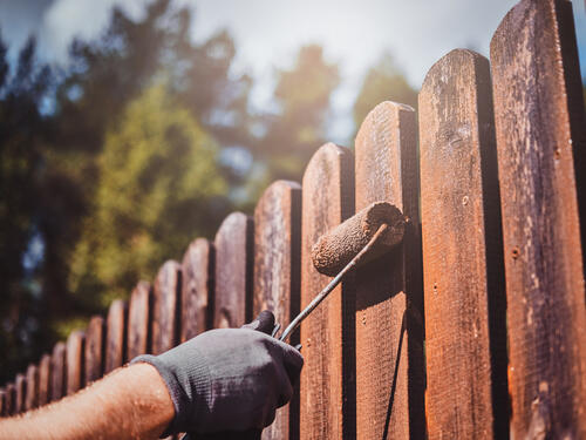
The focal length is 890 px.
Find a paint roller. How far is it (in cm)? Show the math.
Pixel: (353, 248)
Edges: (273, 334), (394, 205)
Size in pixels = √((394 − 273)² + (334 − 205)²) = 177 px
True size ≈ 20.0 cm
Distance from the camera = focal length × true size / size in pixels = 890 × 20.0 / 177 = 100.6 cm
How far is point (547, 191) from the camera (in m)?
0.881
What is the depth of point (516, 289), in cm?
90.0
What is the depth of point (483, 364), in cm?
91.3
